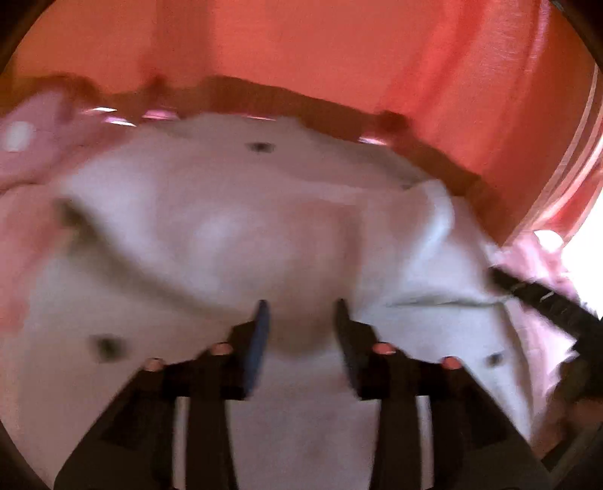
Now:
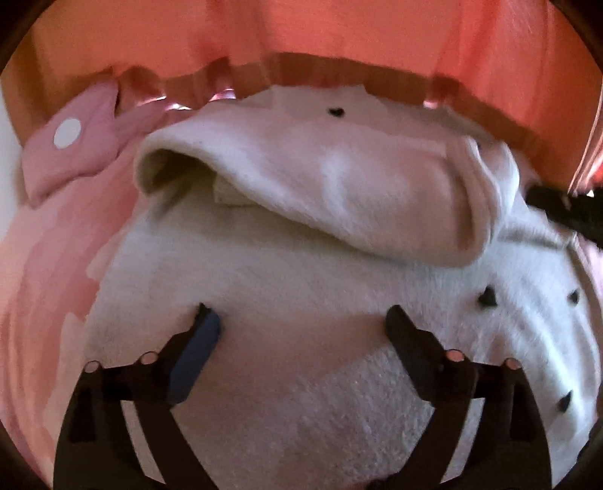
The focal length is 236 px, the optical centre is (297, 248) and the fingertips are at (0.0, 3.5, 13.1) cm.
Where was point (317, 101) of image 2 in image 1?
[245, 132]
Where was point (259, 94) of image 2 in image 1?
[191, 119]
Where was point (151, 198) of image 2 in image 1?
[65, 233]
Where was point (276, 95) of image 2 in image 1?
[203, 125]
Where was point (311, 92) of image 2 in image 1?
[243, 121]
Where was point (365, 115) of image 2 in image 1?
[290, 152]
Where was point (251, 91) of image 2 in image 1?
[187, 114]
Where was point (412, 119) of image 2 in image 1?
[341, 159]
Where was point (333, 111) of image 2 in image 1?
[256, 146]
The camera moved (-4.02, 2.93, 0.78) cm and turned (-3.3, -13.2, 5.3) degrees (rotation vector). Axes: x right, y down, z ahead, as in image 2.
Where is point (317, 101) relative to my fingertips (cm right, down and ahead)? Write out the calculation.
Match in image 1: (245, 132)
Lens distortion: too large to triangulate
Estimated depth ≈ 23.3 cm
Right of the camera ≈ 2.2 cm
Down from the camera ≈ -16.9 cm
From the fingertips = (right, down, depth) − fingertips = (2.2, -16.9, 23.3) − (0.0, 3.5, 13.1) = (2.2, -20.4, 10.2) cm
If I closed now, would that point be between the fingertips? no
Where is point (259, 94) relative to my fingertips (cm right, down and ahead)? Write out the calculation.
Match in image 1: (191, 119)
Lens distortion: too large to triangulate
Estimated depth ≈ 24.2 cm
Right of the camera ≈ -4.7 cm
Down from the camera ≈ -18.9 cm
From the fingertips = (right, down, depth) − fingertips = (-4.7, -18.9, 24.2) − (0.0, 3.5, 13.1) = (-4.7, -22.4, 11.1) cm
If I closed now, would that point be between the fingertips? no
